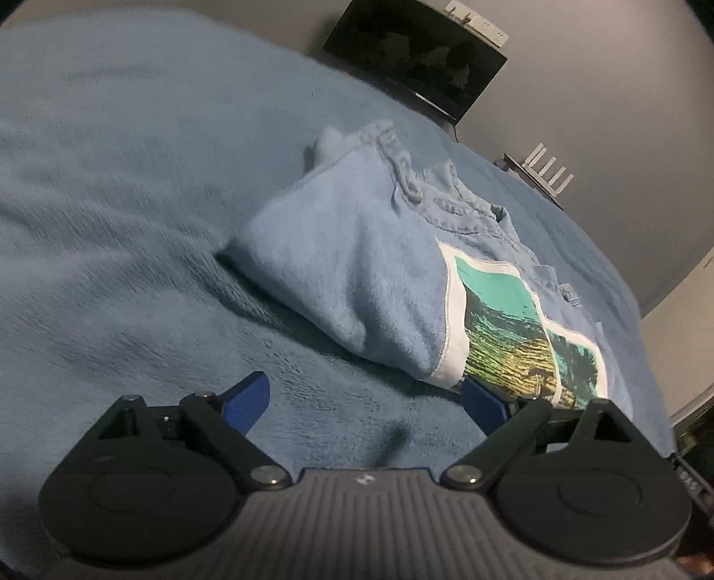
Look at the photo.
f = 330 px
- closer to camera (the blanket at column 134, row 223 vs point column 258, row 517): point column 258, row 517
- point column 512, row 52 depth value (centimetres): 134.6
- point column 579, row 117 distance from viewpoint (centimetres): 147.6
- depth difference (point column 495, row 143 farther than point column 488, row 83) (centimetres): 32.1
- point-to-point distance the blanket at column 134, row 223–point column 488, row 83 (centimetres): 186.0
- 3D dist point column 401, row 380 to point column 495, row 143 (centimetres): 197.4
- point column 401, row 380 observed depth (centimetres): 19.0
